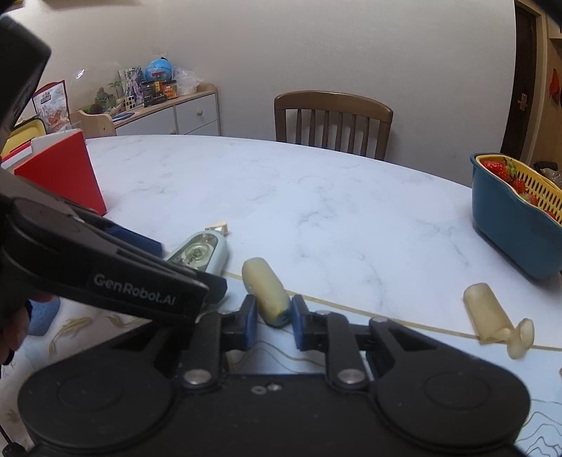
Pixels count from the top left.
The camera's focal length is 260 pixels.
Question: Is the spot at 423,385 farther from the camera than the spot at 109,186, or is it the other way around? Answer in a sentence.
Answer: The spot at 109,186 is further away.

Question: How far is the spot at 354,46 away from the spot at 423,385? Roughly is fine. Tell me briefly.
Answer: 1068 millimeters or so.

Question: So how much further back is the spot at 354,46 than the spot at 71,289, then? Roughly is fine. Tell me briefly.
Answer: About 686 millimeters.

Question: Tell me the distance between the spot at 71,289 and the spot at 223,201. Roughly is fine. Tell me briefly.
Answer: Around 226 millimeters, point to point.

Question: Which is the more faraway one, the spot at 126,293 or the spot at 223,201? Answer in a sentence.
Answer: The spot at 223,201 is farther.

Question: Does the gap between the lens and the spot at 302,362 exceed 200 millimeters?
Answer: no

